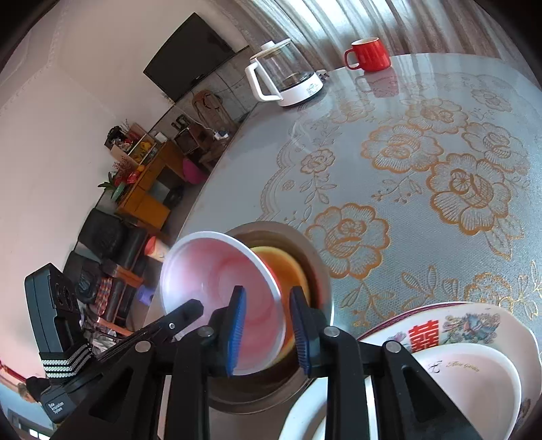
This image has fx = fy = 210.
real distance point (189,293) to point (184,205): 100.6 inches
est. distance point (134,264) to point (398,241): 100.9 inches
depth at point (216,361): 2.7 inches
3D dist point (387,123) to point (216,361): 13.4 inches
